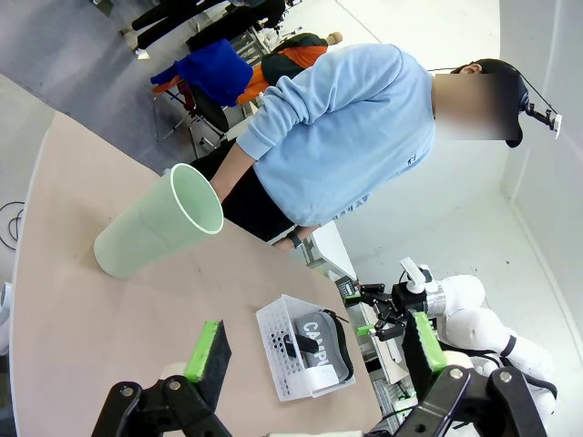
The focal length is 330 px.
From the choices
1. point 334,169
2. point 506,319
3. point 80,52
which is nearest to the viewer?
point 334,169

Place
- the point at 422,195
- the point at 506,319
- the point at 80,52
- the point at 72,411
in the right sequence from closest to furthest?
the point at 72,411 → the point at 80,52 → the point at 506,319 → the point at 422,195

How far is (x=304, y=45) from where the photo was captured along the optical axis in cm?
304.1

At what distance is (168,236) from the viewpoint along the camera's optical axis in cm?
32.9

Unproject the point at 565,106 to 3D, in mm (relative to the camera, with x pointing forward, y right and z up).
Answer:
(1832, 2096, 1005)

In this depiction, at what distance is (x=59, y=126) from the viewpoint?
370mm

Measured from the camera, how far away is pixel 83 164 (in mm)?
397

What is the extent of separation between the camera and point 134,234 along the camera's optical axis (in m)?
0.33

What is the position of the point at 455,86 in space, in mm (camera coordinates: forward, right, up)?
(738, 414, 389)

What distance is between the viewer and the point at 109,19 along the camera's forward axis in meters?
2.08

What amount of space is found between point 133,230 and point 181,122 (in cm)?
240.8

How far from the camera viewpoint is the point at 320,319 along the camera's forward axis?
796 millimetres

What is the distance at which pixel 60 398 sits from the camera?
0.763 feet

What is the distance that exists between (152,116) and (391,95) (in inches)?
81.66

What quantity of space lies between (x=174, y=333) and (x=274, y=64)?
10.991 feet

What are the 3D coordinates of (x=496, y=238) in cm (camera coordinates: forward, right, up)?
(328.9, 226.4, -4.7)

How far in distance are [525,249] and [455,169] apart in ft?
4.00

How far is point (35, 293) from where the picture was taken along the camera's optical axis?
0.26m

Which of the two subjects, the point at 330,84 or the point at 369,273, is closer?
the point at 330,84

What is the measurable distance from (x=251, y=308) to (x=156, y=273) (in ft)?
0.84

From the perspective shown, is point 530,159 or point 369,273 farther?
point 369,273

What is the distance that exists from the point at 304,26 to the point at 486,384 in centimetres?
480.7

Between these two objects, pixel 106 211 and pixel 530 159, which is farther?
pixel 530 159
